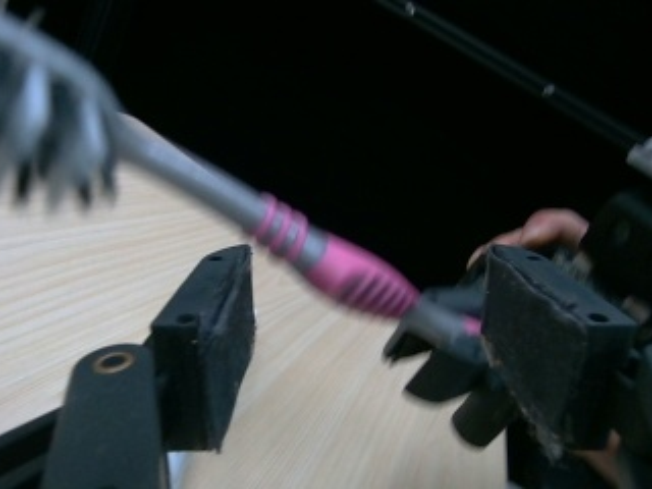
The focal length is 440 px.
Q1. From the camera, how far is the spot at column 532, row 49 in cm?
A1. The z-distance from the camera to the spot at column 532, row 49 is 90.9 cm.

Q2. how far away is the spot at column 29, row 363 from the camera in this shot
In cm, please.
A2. The range from the camera to the spot at column 29, row 363 is 22.3 cm.

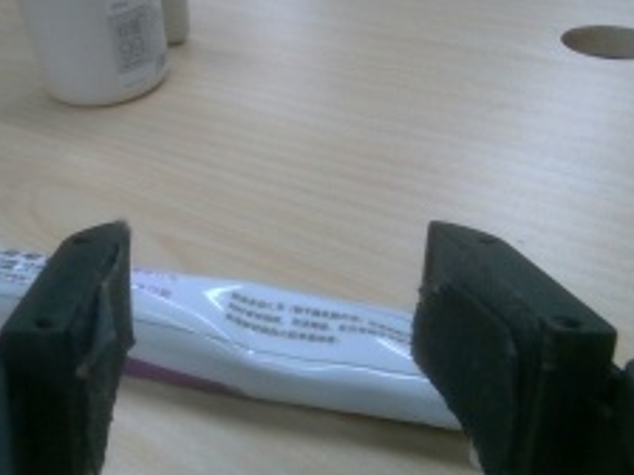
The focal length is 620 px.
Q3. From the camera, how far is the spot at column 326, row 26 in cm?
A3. The z-distance from the camera to the spot at column 326, row 26 is 39.2 cm.

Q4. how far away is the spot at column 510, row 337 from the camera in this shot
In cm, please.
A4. The range from the camera to the spot at column 510, row 337 is 8.0 cm.

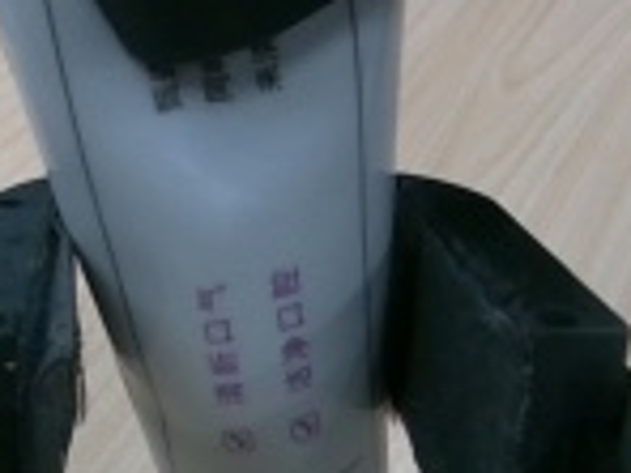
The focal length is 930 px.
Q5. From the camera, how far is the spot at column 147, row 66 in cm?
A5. The z-distance from the camera to the spot at column 147, row 66 is 6.0 cm.

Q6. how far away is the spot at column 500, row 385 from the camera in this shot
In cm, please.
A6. The range from the camera to the spot at column 500, row 385 is 7.7 cm.

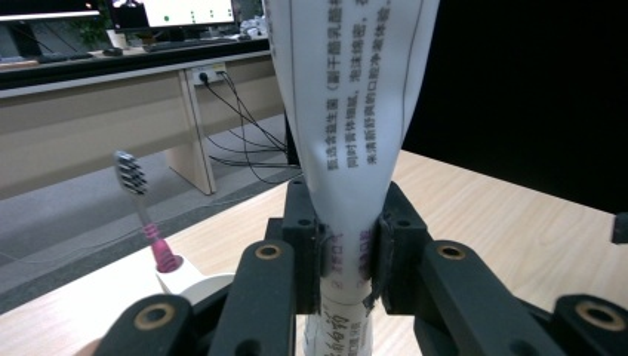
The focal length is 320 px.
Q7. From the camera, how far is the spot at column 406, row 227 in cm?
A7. The z-distance from the camera to the spot at column 406, row 227 is 7.6 cm.

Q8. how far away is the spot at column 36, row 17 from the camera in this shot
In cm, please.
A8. The range from the camera to the spot at column 36, row 17 is 138.8 cm.

